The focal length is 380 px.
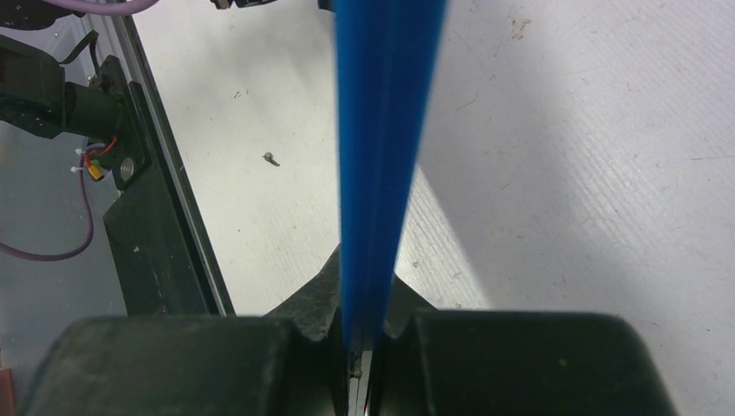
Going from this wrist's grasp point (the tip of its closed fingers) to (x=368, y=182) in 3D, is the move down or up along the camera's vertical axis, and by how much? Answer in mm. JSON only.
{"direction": "up", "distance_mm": 22}

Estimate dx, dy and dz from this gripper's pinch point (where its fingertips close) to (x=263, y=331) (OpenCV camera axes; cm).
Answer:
(-0.7, -0.6, -11.3)

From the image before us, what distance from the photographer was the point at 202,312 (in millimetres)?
400

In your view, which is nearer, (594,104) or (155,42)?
(594,104)

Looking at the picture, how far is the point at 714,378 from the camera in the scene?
7.88 inches

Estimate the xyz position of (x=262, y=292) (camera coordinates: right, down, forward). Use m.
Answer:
(-0.099, 0.082, 0.362)

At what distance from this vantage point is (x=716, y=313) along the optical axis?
0.202 m

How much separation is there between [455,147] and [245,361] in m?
0.268

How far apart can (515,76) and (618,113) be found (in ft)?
0.230

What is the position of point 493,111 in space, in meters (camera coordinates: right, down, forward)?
(0.093, -0.069, 0.271)

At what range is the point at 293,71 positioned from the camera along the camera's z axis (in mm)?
369

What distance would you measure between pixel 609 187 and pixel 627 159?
0.020 metres

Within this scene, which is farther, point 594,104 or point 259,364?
point 594,104

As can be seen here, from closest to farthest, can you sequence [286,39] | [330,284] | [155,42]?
[330,284]
[286,39]
[155,42]

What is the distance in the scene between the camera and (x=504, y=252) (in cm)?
25.8

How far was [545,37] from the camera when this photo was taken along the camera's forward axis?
25.8cm

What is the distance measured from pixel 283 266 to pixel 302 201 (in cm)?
6.3

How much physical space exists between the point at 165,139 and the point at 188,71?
89 millimetres

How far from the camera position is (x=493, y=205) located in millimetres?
265

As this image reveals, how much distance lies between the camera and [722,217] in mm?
205

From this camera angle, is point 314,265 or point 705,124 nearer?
point 705,124

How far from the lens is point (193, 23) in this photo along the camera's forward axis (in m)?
0.458

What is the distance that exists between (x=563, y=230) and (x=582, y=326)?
0.235m

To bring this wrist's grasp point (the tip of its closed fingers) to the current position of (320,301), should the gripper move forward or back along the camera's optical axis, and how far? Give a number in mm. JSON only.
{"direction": "back", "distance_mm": 59}

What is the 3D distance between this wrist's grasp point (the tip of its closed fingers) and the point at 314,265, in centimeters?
19.3

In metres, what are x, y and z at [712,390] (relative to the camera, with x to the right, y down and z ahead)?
(0.187, 0.098, 0.200)

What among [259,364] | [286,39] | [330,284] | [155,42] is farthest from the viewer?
[155,42]
